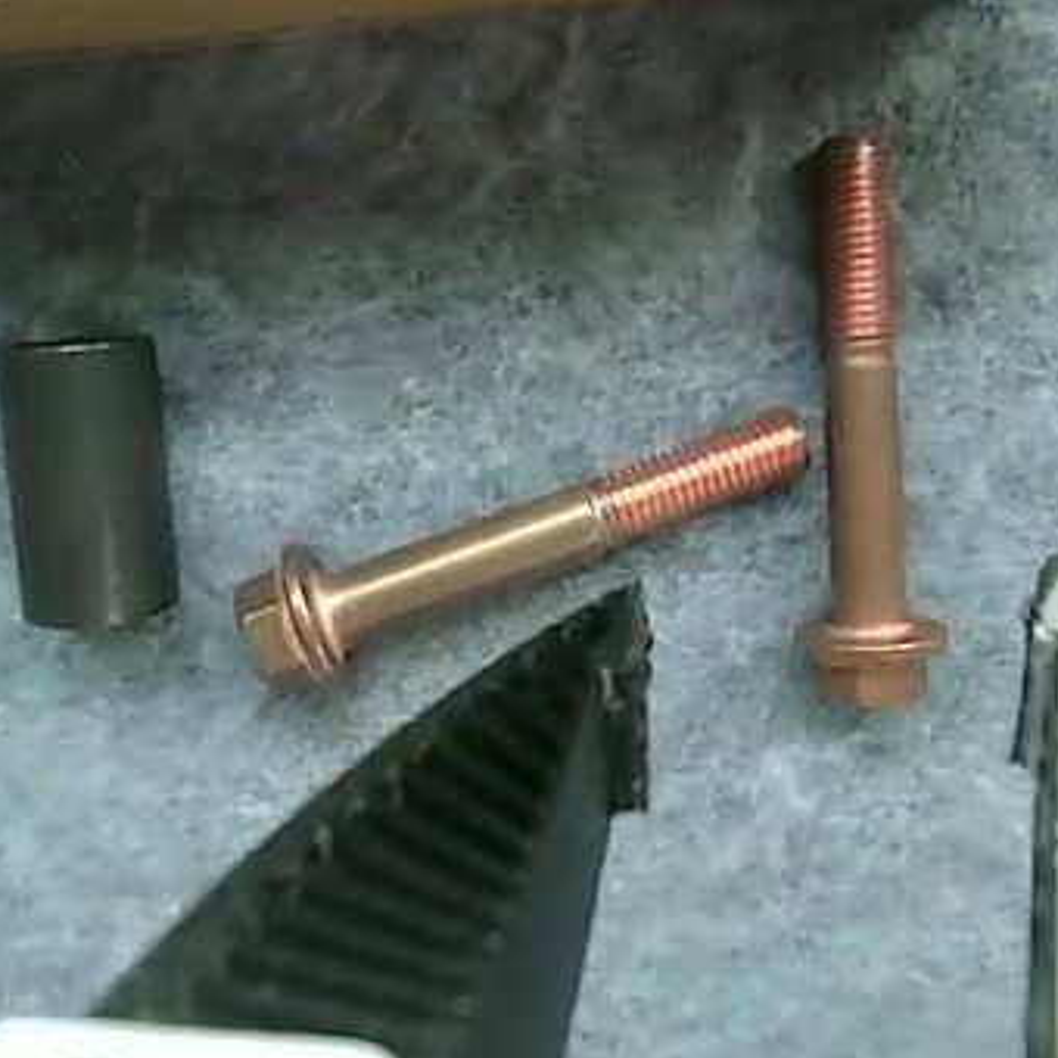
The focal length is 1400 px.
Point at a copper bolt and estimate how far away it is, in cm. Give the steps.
Position in the image: (306, 614)
Edge pixels: (249, 641), (774, 411)
Span in the image = sqrt((774 - 249)**2 + (641 - 411)**2) = 573 px
Physical span ~ 7.3 cm
Distance from the camera = focal length * physical span / span in the image = 1400 * 7.3 / 573 = 17.8 cm
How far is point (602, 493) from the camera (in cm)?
18.4
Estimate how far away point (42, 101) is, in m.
0.178
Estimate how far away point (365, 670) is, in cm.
18.9
